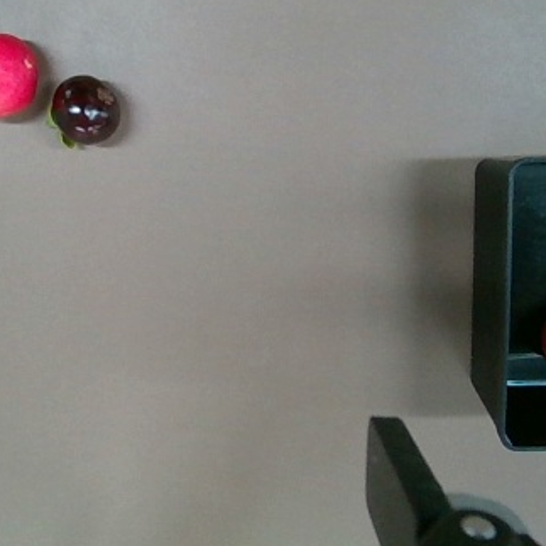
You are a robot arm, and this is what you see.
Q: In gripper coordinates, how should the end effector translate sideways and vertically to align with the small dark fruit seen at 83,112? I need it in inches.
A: 4.0 inches left, 4.1 inches up.
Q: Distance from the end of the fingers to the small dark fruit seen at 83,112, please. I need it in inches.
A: About 16.9 inches.
